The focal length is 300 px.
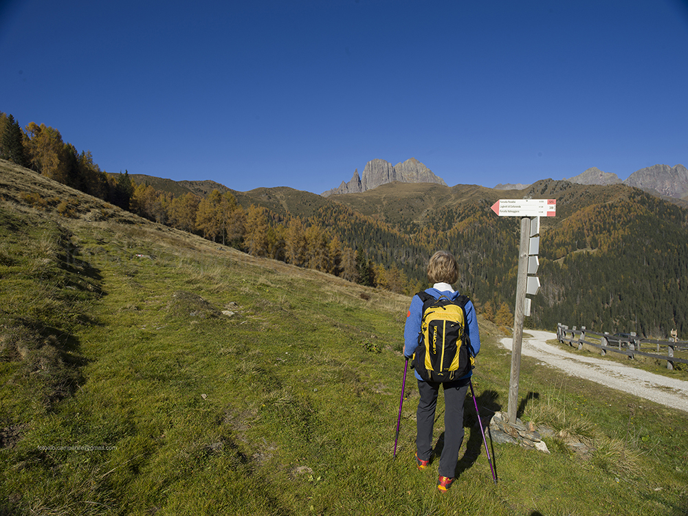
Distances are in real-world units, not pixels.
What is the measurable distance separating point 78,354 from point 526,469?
27.7 feet

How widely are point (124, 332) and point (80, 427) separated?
4.17m

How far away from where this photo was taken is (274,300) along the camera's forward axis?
15344 mm

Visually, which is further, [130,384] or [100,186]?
[100,186]

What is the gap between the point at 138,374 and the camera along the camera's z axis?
5.79m

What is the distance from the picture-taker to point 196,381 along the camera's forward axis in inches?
240

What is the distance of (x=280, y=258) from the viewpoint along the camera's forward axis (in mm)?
69812

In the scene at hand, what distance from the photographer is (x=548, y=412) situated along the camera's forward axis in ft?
20.7

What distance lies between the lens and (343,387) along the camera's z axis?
676cm

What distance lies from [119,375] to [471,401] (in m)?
7.62

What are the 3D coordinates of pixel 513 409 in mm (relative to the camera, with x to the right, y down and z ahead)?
(3366, 3012, 5977)

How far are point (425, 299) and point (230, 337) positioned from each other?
6.53 m

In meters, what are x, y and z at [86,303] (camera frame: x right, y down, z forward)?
(-7.57, 1.34, 8.88)

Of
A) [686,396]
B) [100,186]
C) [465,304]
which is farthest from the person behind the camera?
[100,186]

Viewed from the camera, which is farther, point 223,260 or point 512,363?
point 223,260

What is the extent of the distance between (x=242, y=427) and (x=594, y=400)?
10.6 m

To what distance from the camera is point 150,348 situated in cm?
712

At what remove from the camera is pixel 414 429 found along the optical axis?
5.60 m

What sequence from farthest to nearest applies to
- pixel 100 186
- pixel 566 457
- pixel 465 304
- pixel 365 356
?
pixel 100 186, pixel 365 356, pixel 566 457, pixel 465 304

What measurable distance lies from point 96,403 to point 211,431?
6.16ft

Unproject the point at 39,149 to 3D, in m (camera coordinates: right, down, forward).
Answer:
(-58.56, -20.89, 57.97)

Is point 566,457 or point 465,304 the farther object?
point 566,457

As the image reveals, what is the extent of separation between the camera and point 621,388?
1178 centimetres
